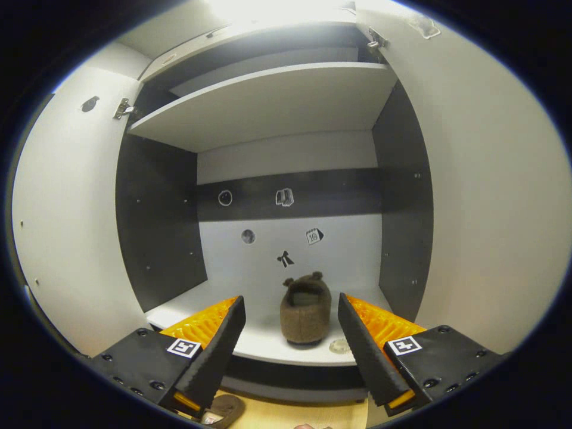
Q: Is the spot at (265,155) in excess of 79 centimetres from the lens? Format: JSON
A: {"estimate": false}
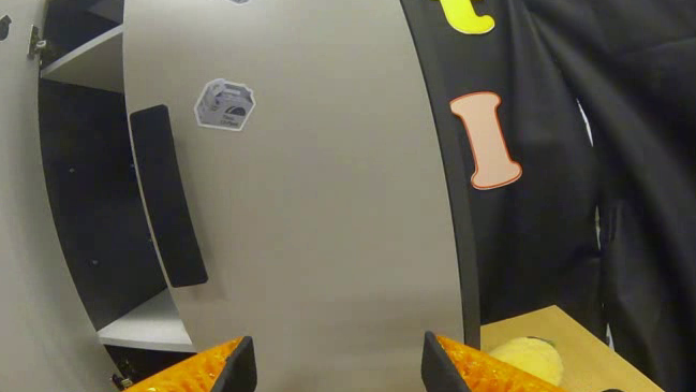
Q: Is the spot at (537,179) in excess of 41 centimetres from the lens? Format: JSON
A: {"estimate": true}
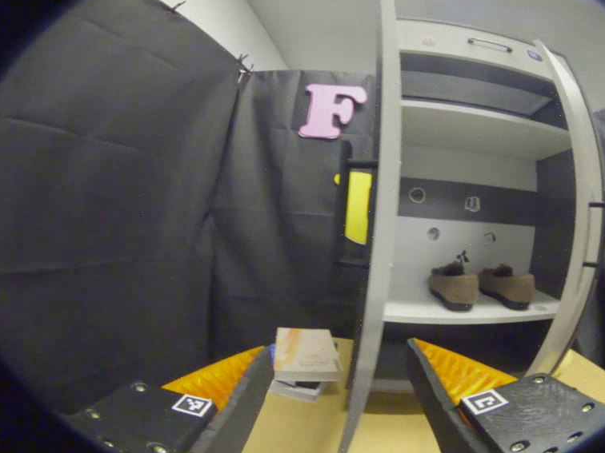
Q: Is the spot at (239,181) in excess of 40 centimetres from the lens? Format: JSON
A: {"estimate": true}
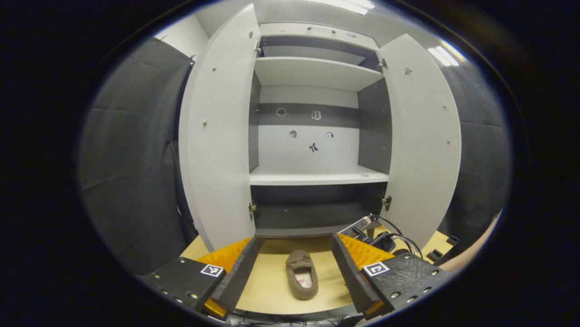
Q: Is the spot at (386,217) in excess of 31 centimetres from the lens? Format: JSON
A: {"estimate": true}
